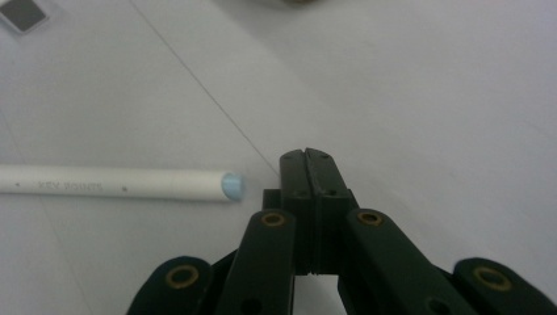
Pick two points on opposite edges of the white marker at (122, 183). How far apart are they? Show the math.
True size: about 1.2 cm
Endpoints: (122, 196), (123, 169)
Apparent size = sqrt((123 - 122)^2 + (196 - 169)^2) = 27 px
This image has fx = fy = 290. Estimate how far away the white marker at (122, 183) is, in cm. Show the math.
Depth = focal length * true size / apparent size = 290 * 1.2 / 27 = 12.9 cm
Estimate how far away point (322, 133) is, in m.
0.138
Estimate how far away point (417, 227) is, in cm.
11.9
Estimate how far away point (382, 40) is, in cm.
16.0
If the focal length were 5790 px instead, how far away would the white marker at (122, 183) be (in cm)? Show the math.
Depth = focal length * true size / apparent size = 5790 * 1.2 / 27 = 257.3 cm
